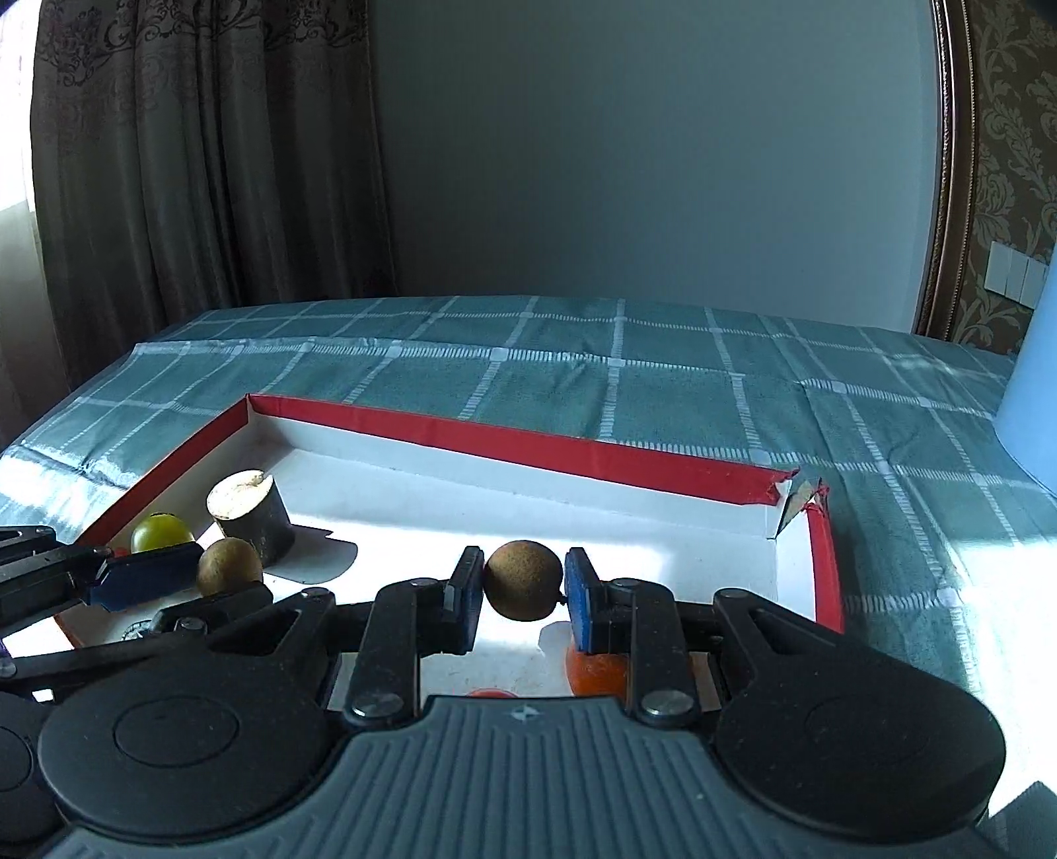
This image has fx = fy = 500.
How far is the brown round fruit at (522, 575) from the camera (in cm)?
14.0
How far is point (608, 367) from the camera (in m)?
0.362
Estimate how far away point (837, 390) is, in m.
0.327
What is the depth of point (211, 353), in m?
0.440
